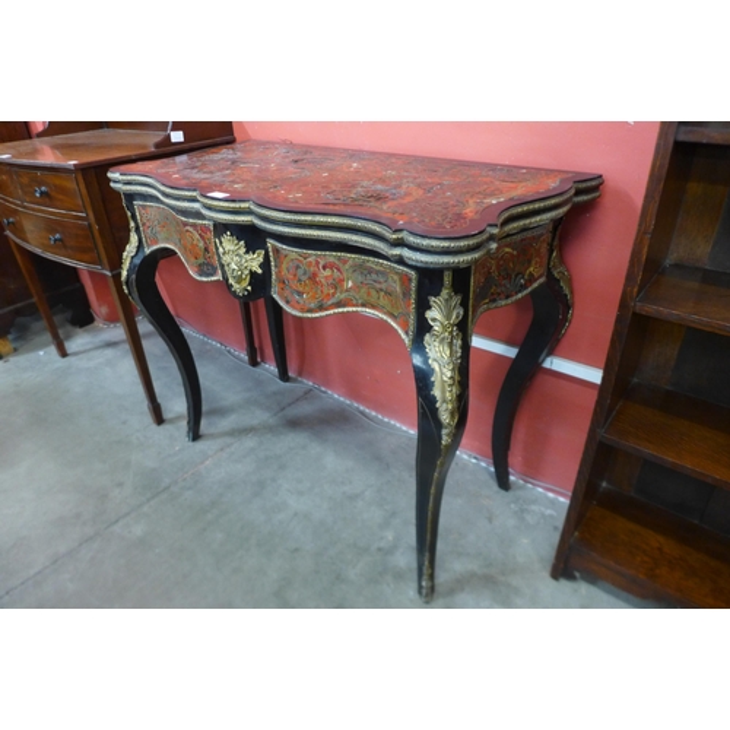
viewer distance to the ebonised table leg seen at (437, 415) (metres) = 1.34
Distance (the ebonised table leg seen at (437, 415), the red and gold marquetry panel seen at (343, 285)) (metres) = 0.32
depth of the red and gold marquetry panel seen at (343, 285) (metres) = 1.40
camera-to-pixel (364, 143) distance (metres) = 1.86
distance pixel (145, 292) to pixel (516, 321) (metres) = 1.01
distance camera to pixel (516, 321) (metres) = 1.81
